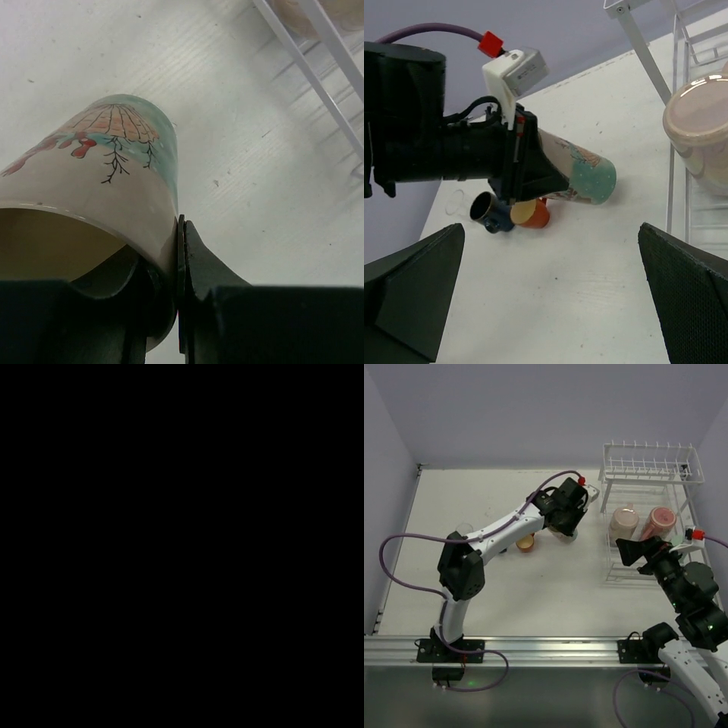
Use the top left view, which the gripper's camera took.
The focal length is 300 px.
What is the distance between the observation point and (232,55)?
0.822ft

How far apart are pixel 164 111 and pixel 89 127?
13.5 centimetres

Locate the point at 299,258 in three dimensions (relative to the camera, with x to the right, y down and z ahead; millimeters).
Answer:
(120, 78, 301)

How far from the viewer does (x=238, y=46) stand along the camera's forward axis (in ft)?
0.81

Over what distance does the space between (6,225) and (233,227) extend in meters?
0.21

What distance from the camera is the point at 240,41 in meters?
0.25

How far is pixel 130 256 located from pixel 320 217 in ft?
0.81

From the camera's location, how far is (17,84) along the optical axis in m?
0.26

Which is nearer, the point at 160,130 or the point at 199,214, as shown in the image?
the point at 160,130

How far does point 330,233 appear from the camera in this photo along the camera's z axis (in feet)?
0.96

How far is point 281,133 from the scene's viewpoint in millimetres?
268

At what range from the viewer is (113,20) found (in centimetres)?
24.3

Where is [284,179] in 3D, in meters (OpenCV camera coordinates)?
(0.097, -0.003, 0.279)

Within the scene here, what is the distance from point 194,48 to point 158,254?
0.20m

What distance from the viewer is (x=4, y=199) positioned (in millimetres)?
89

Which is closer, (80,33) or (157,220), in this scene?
(157,220)

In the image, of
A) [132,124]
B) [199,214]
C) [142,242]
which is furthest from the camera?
[199,214]

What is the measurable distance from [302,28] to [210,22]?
7.7 centimetres

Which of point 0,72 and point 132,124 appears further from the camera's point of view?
point 0,72

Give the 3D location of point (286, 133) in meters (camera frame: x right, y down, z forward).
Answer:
(0.094, -0.044, 0.268)

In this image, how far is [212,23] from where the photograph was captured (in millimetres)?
244

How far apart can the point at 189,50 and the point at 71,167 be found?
18.4 centimetres

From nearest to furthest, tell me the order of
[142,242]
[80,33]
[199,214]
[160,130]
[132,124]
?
[142,242], [132,124], [160,130], [80,33], [199,214]
